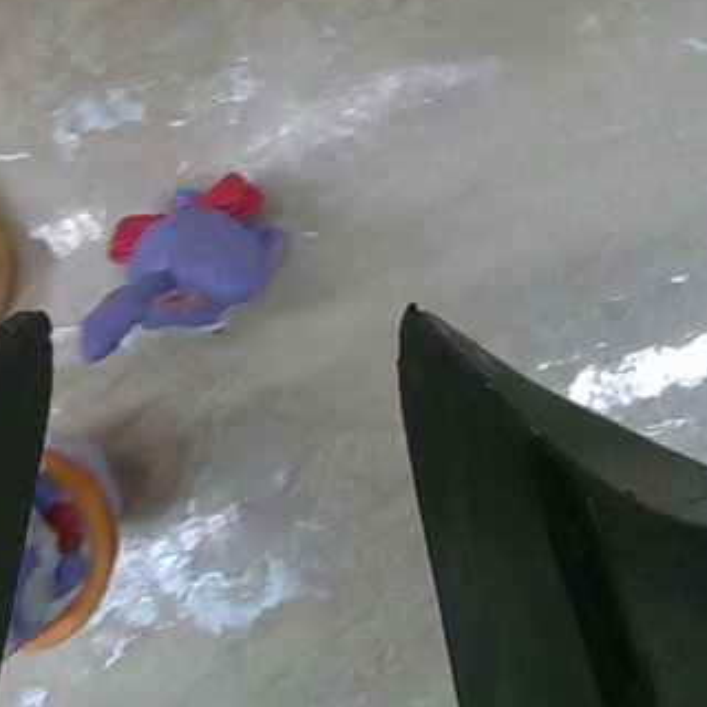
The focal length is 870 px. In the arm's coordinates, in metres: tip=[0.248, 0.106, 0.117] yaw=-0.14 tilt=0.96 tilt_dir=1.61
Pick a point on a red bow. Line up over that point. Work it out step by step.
Red bow: pixel (235, 193)
Going straight down, the gripper lands at: (310, 311)
Offset right in the picture ≈ -0.015 m
Offset up in the picture ≈ 0.031 m
Picture right, in the arm's axes = (cos(yaw), sin(yaw)) = (cos(-0.14), sin(-0.14)) = (0.990, -0.140)
Picture up, in the arm's axes = (-sin(yaw), cos(yaw)) = (0.140, 0.990)
Move = offset right × picture right + offset up × picture up = -0.015 × (0.990, -0.140) + 0.031 × (0.140, 0.990) = (-0.011, 0.033) m
Goal = tip + move = (0.248, 0.106) + (-0.011, 0.033) = (0.237, 0.139) m
Length of the move = √((-0.011)² + 0.033²) = 0.035 m
Lined up before the move (within 0.02 m)? 0.035 ≥ 0.02, so no
